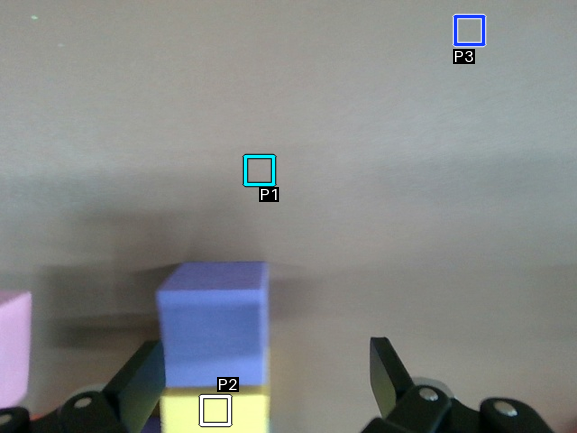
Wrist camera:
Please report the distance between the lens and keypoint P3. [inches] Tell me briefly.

From the lens, keypoint P3 is about 9.5 in away.

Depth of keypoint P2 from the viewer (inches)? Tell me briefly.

The range from the camera to keypoint P2 is 7.9 in.

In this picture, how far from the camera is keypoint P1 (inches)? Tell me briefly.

Seen from the camera, keypoint P1 lies at a depth of 9.7 in.

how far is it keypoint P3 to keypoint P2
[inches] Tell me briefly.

The actual distance between keypoint P3 and keypoint P2 is close to 11.7 in.

